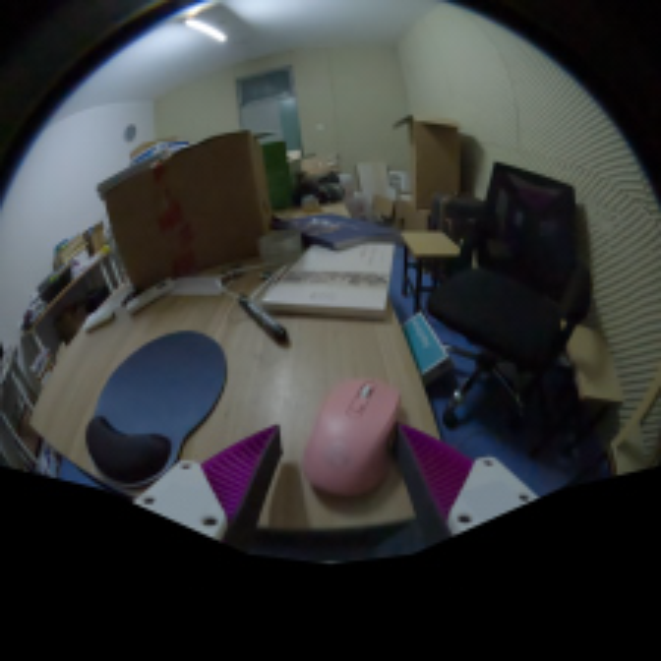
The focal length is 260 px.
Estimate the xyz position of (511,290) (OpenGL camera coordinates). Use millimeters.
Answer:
(721, 156, -834)

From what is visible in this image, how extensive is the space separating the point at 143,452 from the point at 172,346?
0.193 meters

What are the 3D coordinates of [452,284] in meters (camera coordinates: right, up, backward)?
(0.466, 0.172, -0.900)

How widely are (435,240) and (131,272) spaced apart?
149.7 centimetres

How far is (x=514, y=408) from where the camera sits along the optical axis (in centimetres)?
90.9

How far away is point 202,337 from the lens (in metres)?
0.335

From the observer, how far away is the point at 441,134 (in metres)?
1.391

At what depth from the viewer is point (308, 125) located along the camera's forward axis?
9.020 feet

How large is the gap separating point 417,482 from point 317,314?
0.274 m

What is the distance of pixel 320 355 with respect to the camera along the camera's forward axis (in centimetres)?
28.9

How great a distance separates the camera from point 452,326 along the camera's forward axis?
77.0 centimetres

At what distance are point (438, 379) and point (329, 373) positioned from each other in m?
1.018

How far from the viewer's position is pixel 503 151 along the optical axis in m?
1.083

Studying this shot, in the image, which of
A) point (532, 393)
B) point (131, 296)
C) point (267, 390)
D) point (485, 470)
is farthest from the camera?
point (532, 393)

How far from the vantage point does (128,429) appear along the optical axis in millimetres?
211

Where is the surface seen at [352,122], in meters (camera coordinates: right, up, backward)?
(0.303, 2.900, -2.719)

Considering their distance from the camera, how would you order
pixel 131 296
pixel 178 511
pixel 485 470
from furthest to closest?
1. pixel 131 296
2. pixel 485 470
3. pixel 178 511

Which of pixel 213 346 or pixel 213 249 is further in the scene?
pixel 213 249

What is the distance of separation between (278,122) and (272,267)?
142.37 inches

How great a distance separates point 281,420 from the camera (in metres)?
0.224

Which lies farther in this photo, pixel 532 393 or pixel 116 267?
pixel 116 267

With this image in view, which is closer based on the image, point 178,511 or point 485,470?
point 178,511

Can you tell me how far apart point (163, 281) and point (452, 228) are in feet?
5.275
